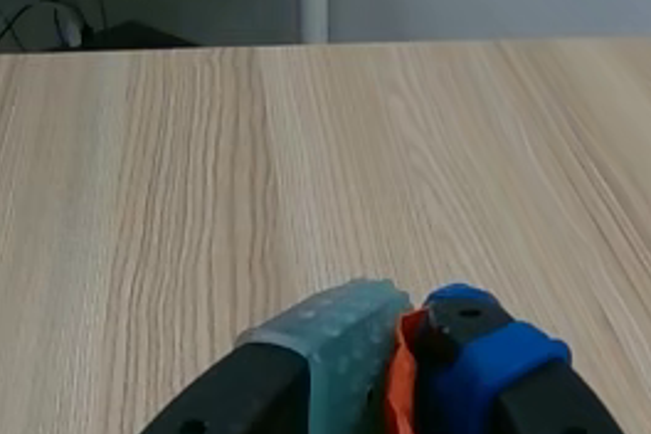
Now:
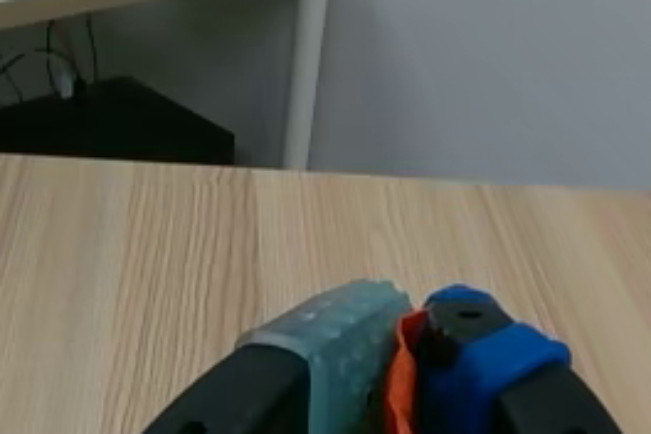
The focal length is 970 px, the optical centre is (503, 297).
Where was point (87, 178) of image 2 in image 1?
[82, 69]
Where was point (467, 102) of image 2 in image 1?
out of view
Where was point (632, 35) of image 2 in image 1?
out of view
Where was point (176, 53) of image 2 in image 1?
out of view
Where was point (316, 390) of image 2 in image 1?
on the gripper
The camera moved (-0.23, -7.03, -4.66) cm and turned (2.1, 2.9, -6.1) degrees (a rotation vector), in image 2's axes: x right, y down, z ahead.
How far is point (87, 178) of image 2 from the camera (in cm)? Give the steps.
Same point in image 1: (82, 69)
Lens distortion: small
Without the rotation = (82, 69) rotated by (-2.1, -2.9, 6.1) degrees = (52, 55)
Parallax in y = 55 − 178 = -123 px
Pixels from centre = 55 − 297 = -242 px
Depth = (focal length × move down − pixels from centre × move ahead) / parallax = (970 × (-7.03) − (-242) × (-4.66)) / (-123) = (-6819.1 − 1127.72) / (-123) = -7946.82 / (-123) = 64.6 cm
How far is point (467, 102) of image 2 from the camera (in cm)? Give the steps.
Same point in image 1: out of view, so can't triangulate
Depth by eye ≈ 115.1 cm
